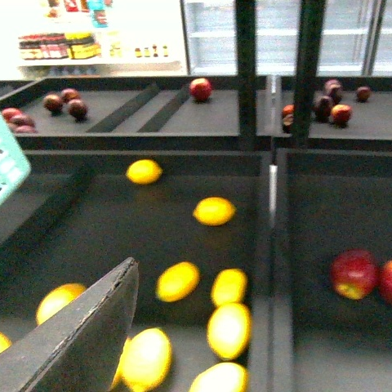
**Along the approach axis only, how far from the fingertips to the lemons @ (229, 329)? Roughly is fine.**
Approx. 23 cm.

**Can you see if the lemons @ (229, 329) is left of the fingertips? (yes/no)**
Yes.

